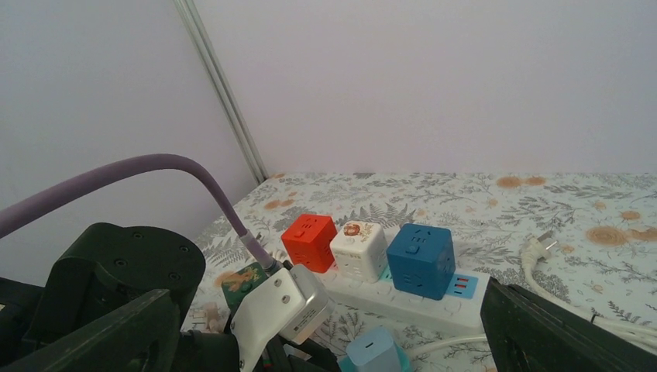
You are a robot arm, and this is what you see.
Facing the camera, which way do I nudge the red cube socket so it gets nearer the blue cube located at (421, 249), my left or right?
Left
Would the red cube socket have to move rightward in the image to sit directly above or below the blue cube located at (421, 249)?
Yes
